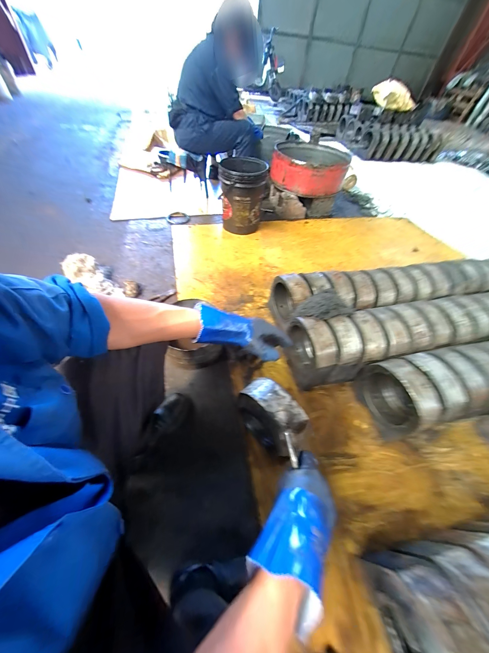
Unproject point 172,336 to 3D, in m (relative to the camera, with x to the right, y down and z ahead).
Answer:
(-0.139, 0.020, 0.439)

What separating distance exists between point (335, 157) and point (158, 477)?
7.834 feet

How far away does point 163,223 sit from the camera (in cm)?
169.4

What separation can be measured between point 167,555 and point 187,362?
0.54 metres

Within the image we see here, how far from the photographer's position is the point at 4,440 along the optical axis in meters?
0.18

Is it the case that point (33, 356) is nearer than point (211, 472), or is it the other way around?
point (33, 356)

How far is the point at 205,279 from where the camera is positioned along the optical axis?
1.33 meters

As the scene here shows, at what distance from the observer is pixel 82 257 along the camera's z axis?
1201mm

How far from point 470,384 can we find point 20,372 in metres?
1.12

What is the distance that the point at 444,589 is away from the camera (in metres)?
0.44

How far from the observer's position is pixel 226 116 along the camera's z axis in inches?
66.06

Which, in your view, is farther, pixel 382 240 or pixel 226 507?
pixel 382 240

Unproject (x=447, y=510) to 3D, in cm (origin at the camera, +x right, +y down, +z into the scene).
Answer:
(62.9, 56.8, 70.5)

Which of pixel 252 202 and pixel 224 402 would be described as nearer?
pixel 224 402

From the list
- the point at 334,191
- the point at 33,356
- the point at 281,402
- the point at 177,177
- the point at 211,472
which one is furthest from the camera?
the point at 177,177

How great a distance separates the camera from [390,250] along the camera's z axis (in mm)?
1704

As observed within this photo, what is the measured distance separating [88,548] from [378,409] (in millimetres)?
882

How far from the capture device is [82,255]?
1.20 m

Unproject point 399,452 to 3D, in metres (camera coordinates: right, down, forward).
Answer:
(0.542, 0.442, 0.796)

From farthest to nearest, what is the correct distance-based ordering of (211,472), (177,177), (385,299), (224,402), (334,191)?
(177,177) > (334,191) > (385,299) > (224,402) > (211,472)

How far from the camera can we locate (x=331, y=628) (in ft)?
1.77

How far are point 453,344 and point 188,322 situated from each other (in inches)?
41.25

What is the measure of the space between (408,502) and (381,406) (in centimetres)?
28.1
